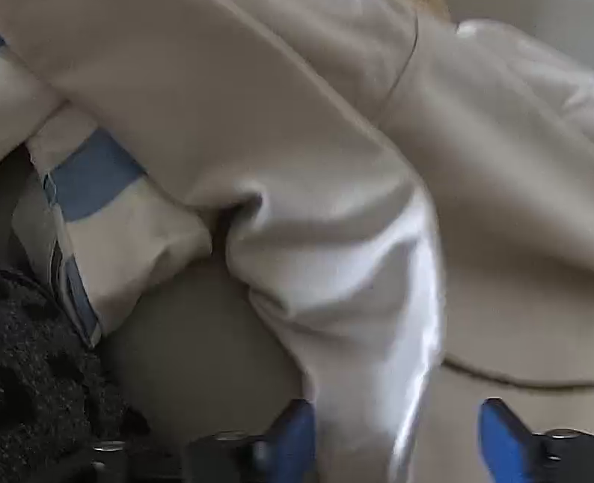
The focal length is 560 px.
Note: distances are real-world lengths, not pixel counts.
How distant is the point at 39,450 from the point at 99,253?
67 millimetres

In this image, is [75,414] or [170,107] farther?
[170,107]

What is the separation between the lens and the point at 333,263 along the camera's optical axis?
16.9 centimetres

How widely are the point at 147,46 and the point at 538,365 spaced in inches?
7.33

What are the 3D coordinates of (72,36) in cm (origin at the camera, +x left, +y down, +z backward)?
(7.1, -6.2, -15.1)

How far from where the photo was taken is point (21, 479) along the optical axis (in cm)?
10.6

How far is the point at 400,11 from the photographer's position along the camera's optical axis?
7.97 inches

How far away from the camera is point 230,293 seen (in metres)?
0.19

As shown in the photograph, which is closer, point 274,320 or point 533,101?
point 274,320

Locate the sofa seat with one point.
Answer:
(586, 350)

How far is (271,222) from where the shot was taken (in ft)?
0.57

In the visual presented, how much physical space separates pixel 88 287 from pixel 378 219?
92 mm

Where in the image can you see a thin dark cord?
(553,386)

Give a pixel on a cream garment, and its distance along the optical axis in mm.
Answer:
(251,111), 168 mm

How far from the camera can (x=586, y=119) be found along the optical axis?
288 millimetres

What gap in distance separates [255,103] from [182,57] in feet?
0.09

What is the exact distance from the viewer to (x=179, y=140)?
0.557ft

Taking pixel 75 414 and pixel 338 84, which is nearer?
pixel 75 414

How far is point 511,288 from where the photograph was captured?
8.73 inches

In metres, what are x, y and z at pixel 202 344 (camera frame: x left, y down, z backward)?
(0.033, 0.034, -0.183)
